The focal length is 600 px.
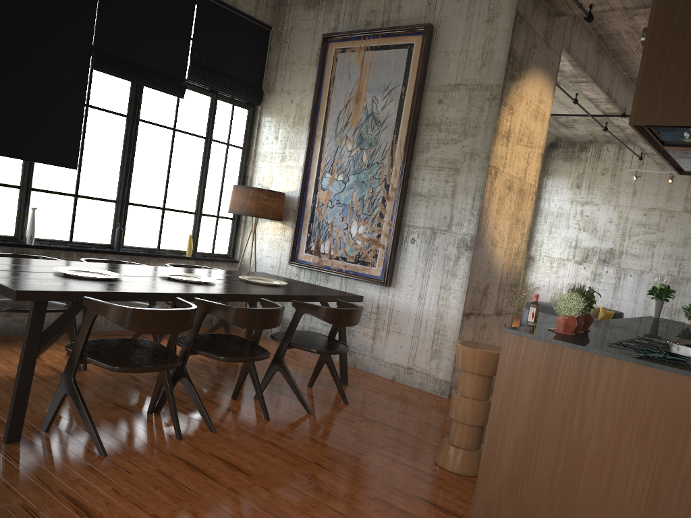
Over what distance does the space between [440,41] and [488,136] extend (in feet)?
4.41

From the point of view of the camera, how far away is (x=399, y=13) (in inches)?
288

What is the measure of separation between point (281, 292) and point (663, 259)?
43.1ft

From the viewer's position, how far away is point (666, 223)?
1547 centimetres

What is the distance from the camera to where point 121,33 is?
6.90 metres

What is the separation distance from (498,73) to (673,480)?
4756mm

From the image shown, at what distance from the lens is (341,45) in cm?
779

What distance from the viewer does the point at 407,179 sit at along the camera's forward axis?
7113 millimetres

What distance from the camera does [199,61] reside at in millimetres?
7786

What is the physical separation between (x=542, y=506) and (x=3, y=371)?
454 cm

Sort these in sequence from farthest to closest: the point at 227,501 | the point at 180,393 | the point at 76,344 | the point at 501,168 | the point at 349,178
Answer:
1. the point at 349,178
2. the point at 501,168
3. the point at 180,393
4. the point at 76,344
5. the point at 227,501

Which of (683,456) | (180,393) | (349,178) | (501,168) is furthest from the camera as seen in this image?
(349,178)

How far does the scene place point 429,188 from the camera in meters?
6.99

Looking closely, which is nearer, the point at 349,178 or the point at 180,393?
the point at 180,393

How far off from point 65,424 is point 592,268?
597 inches

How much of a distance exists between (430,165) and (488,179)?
2.43ft

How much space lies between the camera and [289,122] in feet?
27.6

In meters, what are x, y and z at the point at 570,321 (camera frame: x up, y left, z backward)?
(-0.27, -1.43, -3.79)

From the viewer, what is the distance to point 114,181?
724cm

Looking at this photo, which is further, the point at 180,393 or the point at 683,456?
the point at 180,393

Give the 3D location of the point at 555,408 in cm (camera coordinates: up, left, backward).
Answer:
(-75, -120, -342)

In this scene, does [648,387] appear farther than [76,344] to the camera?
No

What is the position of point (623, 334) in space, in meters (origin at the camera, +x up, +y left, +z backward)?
(-0.41, -2.04, -4.39)
